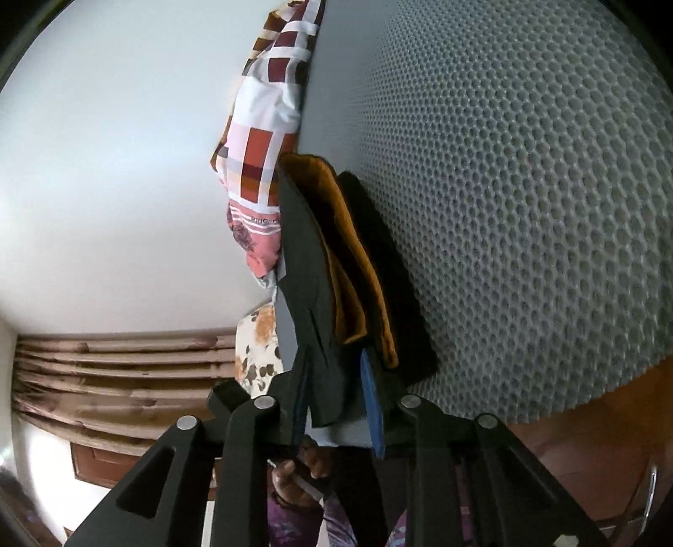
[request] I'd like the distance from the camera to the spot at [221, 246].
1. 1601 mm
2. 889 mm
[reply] 2. 889 mm
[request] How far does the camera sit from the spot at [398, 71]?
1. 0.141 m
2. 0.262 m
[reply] 1. 0.141 m
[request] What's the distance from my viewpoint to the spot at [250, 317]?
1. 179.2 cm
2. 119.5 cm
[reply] 2. 119.5 cm
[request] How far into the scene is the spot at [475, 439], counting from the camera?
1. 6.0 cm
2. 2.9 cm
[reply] 1. 6.0 cm
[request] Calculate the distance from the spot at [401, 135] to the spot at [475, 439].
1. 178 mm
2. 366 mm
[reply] 1. 178 mm
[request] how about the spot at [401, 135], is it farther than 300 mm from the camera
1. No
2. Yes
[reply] 1. No
